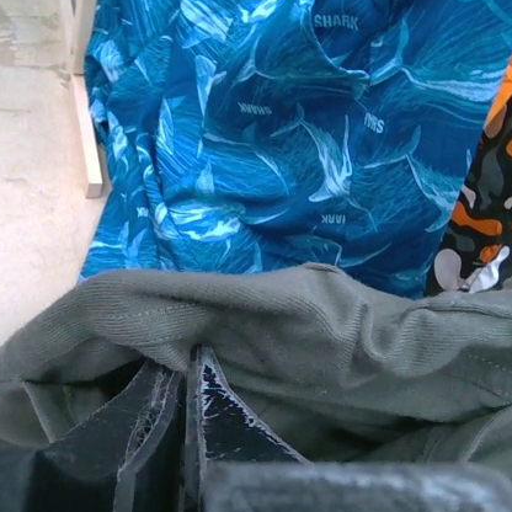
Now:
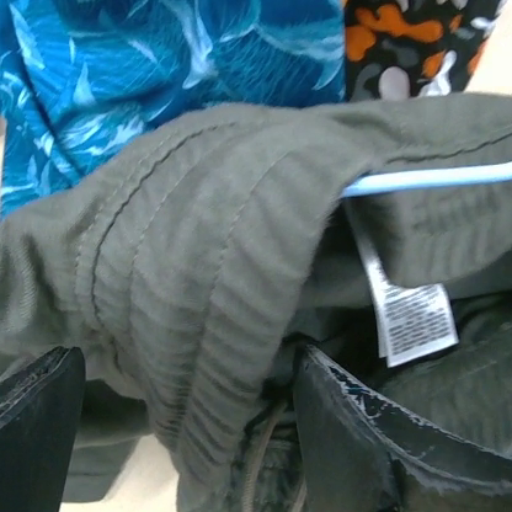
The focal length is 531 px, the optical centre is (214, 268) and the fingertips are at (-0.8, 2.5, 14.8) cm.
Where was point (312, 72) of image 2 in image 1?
[430, 215]
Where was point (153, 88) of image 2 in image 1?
[270, 195]
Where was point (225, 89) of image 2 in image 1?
[354, 203]
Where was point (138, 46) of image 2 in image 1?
[265, 160]
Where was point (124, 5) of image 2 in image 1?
[274, 125]
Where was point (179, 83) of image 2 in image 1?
[299, 196]
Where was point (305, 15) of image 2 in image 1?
[446, 168]
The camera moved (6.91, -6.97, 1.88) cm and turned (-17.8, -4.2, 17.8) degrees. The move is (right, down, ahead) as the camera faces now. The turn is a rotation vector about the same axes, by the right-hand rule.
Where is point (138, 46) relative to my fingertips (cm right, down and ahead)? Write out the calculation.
In image 1: (265, 160)
Lens distortion: small
Corrected for the turn = (265, 160) rotated by (17.8, 4.2, -17.8) degrees = (245, -48)
Parallax in x = 245 - 138 = 107 px
Pixels from centre = 245 - 214 = 31 px
Depth = (focal length × move right - pixels from centre × move ahead) / parallax = (531 × 6.91 - 31 × 1.88) / 107 = (3669.21 - 58.28) / 107 = 3610.93 / 107 = 33.7 cm
Right of the camera = (x - centre x) × depth / focal length = (138 - 214) × 33.7 / 531 = -4.8 cm
Down from the camera = (y - centre y) × depth / focal length = (46 - 268) × 33.7 / 531 = -14.1 cm
From the fingertips = (right, down, depth) - fingertips = (-4.8, -14.1, 33.7) - (-0.8, 2.5, 14.8) = (-4.0, -16.6, 18.9) cm
Would the fingertips close on that exact spot? no
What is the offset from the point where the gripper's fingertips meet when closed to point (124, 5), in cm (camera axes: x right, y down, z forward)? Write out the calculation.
In image 1: (274, 125)
Lens distortion: small
Corrected for the turn = (274, 125) rotated by (17.8, 4.2, -17.8) degrees = (243, -96)
Parallax in x = 243 - 124 = 119 px
Pixels from centre = 243 - 214 = 29 px
Depth = (focal length × move right - pixels from centre × move ahead) / parallax = (531 × 6.91 - 29 × 1.88) / 119 = (3669.21 - 54.52) / 119 = 3614.69 / 119 = 30.4 cm
Right of the camera ≈ -5.2 cm
Down from the camera ≈ -15.2 cm
From the fingertips = (right, down, depth) - fingertips = (-5.2, -15.2, 30.4) - (-0.8, 2.5, 14.8) = (-4.4, -17.7, 15.6) cm
Would the fingertips close on that exact spot? no
